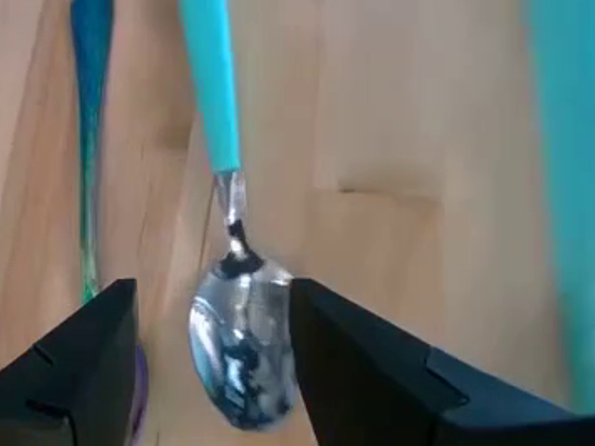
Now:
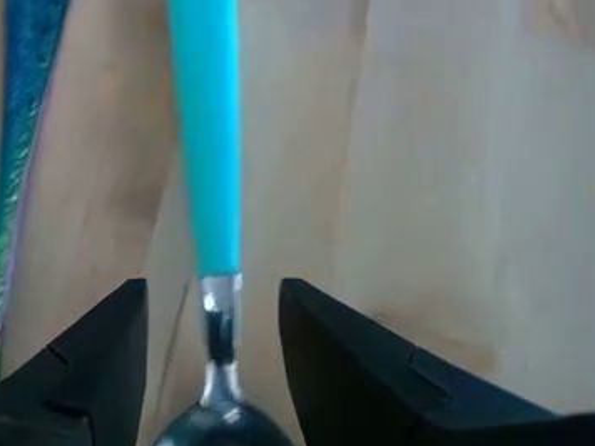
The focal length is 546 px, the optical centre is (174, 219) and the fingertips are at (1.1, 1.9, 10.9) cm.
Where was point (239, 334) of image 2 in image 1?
[247, 211]
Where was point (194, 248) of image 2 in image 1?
[209, 160]
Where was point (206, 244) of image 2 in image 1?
[216, 157]
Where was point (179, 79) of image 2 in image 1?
[190, 49]
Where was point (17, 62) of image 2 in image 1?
[84, 62]
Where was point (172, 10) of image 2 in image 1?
[181, 9]
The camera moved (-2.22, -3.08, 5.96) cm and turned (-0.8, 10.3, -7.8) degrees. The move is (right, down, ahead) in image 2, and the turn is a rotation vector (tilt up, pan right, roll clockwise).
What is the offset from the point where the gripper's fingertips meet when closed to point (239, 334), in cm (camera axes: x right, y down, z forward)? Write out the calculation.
Same point in image 1: (247, 211)
Lens distortion: small
With the camera's turn undone = (247, 211) rotated by (0.8, -10.3, 7.8) degrees = (150, 207)
Parallax in y = 207 - 334 = -127 px
Pixels from centre = 207 - 219 = -12 px
Depth = (focal length * move down - pixels from centre * move ahead) / parallax = (546 * (-3.08) - (-12) * 5.96) / (-127) = (-1681.68 - (-71.52)) / (-127) = -1610.16 / (-127) = 12.7 cm
Right of the camera = (x - centre x) * depth / focal length = (239 - 174) * 12.7 / 546 = 1.5 cm
Down from the camera = (y - centre y) * depth / focal length = (334 - 219) * 12.7 / 546 = 2.7 cm
From the fingertips = (right, down, depth) - fingertips = (1.5, 2.7, 12.7) - (1.1, 1.9, 10.9) = (0.4, 0.8, 1.8) cm
Between the fingers? maybe
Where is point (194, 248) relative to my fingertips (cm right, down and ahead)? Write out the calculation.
Same point in image 1: (209, 160)
Lens distortion: small
With the camera's turn undone = (209, 160) rotated by (0.8, -10.3, 7.8) degrees = (119, 151)
Parallax in y = 151 - 248 = -97 px
Pixels from centre = 151 - 219 = -68 px
Depth = (focal length * move down - pixels from centre * move ahead) / parallax = (546 * (-3.08) - (-68) * 5.96) / (-97) = (-1681.68 - (-405.28)) / (-97) = -1276.4 / (-97) = 13.2 cm
Right of the camera = (x - centre x) * depth / focal length = (194 - 174) * 13.2 / 546 = 0.5 cm
Down from the camera = (y - centre y) * depth / focal length = (248 - 219) * 13.2 / 546 = 0.7 cm
From the fingertips = (right, down, depth) - fingertips = (0.5, 0.7, 13.2) - (1.1, 1.9, 10.9) = (-0.6, -1.2, 2.3) cm
Between the fingers? no
